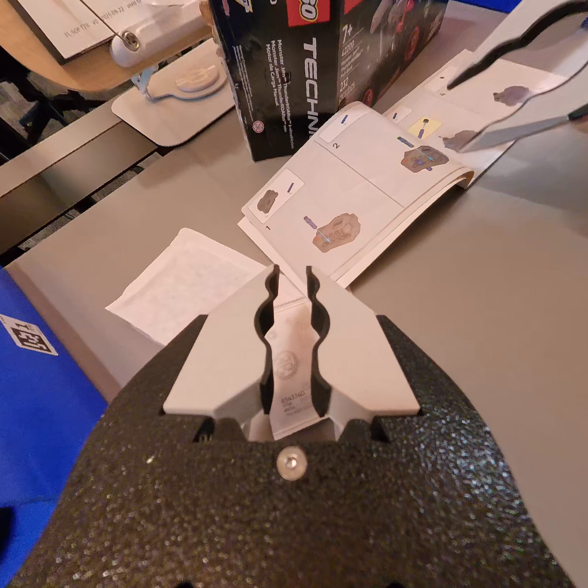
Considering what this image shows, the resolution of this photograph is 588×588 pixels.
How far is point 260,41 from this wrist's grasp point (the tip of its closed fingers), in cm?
18.3

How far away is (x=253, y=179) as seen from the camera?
0.266 meters

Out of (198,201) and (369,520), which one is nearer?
(369,520)

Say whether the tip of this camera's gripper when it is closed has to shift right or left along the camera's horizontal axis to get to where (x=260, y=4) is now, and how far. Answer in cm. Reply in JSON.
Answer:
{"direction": "left", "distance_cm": 2.3}

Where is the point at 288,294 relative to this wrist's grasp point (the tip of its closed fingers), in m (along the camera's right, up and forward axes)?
(-0.005, -0.015, 0.056)

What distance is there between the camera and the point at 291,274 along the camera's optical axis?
21.4 centimetres

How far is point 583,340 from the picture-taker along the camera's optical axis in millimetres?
169

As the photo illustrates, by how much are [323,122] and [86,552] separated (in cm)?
29.7

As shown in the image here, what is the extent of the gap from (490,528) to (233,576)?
0.142ft

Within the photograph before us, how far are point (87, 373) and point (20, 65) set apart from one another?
1.893 metres

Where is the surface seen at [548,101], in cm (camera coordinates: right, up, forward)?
(16.7, 12.6, 16.2)

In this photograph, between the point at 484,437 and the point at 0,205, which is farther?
the point at 0,205

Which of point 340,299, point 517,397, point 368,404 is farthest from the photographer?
point 517,397

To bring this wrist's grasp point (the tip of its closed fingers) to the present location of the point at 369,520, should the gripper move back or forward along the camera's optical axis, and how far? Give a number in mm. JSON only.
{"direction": "back", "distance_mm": 110}

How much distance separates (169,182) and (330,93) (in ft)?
0.628

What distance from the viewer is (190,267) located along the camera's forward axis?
0.708ft

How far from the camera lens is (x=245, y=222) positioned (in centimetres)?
24.3

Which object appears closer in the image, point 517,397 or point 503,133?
point 517,397

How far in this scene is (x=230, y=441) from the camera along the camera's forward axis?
0.186ft

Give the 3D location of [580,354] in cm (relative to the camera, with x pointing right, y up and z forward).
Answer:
(19.3, -4.1, 16.6)

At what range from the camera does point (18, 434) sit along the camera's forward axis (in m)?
0.109

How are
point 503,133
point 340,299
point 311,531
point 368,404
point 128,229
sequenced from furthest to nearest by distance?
1. point 128,229
2. point 503,133
3. point 340,299
4. point 368,404
5. point 311,531

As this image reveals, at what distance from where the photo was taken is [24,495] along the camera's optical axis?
0.295 feet

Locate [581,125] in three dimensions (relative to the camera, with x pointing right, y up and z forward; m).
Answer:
(0.283, 0.166, 0.243)

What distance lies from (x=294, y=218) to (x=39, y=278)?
26.1cm

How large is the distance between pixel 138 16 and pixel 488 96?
0.348 m

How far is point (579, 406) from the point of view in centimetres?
15.5
